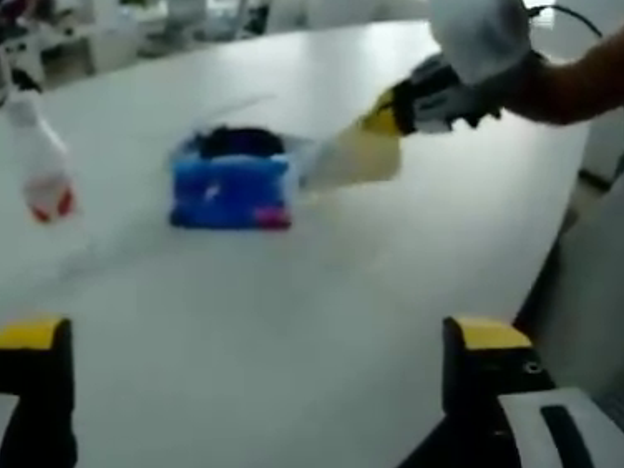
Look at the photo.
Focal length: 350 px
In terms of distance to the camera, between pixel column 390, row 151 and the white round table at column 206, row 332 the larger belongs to pixel column 390, row 151.
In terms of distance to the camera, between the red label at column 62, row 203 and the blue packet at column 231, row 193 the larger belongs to the blue packet.
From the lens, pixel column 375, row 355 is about 25.0 cm away.
